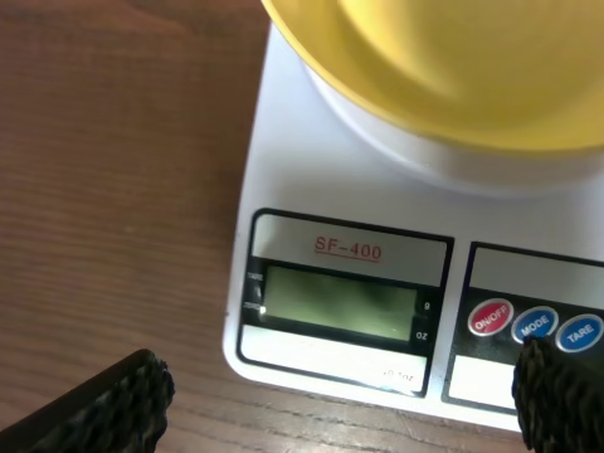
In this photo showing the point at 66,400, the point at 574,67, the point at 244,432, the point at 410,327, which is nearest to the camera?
the point at 66,400

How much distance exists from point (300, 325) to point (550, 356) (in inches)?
3.18

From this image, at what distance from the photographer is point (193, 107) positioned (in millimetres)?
171

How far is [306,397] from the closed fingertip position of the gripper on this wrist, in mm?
71

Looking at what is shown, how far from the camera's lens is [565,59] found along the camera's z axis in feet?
0.36

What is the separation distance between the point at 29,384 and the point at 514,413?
0.19 meters

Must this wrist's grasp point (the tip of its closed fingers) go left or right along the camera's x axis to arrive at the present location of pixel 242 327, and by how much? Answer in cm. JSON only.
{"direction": "left", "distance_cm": 2.9}

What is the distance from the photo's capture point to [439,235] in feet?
0.43

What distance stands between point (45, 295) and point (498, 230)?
0.587 ft

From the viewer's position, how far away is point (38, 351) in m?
0.18

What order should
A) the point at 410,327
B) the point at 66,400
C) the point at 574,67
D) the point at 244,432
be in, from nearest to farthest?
1. the point at 66,400
2. the point at 574,67
3. the point at 410,327
4. the point at 244,432

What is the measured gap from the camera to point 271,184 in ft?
0.47

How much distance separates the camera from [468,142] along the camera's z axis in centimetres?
7.3

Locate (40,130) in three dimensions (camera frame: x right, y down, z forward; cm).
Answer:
(-10.9, -4.1, 18.2)

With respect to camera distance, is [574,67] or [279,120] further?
[279,120]

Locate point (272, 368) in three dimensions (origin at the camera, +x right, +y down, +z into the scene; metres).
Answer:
(-0.010, 0.050, 0.145)

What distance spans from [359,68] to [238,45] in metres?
0.07

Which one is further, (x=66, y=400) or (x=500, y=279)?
(x=500, y=279)

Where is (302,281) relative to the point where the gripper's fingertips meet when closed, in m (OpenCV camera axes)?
(-0.008, -0.015, 0.046)

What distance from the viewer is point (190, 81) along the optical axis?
17.2 cm

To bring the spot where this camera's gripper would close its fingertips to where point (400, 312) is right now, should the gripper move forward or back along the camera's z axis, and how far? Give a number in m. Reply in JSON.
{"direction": "forward", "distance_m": 0.040}

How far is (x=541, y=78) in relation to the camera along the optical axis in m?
0.11

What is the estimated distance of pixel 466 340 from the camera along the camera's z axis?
132 millimetres

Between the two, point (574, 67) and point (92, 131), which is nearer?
point (574, 67)

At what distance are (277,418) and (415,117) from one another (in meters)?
0.12

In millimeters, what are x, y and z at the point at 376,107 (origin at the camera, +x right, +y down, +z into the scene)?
(14, -22, 76)

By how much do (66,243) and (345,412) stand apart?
0.13 m
